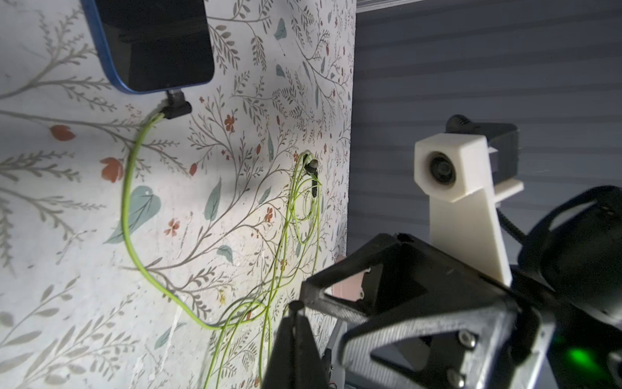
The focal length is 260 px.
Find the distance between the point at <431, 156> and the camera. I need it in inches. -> 6.0 in
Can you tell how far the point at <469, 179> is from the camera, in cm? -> 13.7 cm
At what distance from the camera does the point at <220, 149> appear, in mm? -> 189 mm
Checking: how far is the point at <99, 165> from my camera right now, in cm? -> 11.1 cm
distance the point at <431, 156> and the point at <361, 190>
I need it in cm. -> 55.4 cm
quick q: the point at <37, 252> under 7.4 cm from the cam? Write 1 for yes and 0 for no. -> 0
